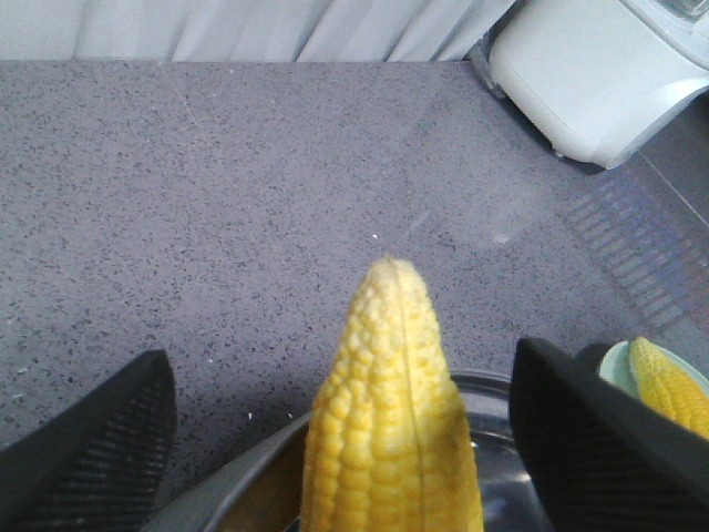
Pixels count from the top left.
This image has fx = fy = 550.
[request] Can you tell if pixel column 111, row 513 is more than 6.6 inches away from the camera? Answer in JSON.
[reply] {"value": false}
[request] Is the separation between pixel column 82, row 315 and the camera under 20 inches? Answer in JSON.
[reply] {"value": true}
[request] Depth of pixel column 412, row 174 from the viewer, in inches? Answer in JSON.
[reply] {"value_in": 19.0}
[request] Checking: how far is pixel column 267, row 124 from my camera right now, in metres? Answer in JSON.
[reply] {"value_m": 0.424}
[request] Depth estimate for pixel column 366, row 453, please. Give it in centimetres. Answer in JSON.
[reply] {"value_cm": 11.4}
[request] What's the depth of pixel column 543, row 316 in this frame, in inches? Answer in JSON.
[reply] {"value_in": 18.0}
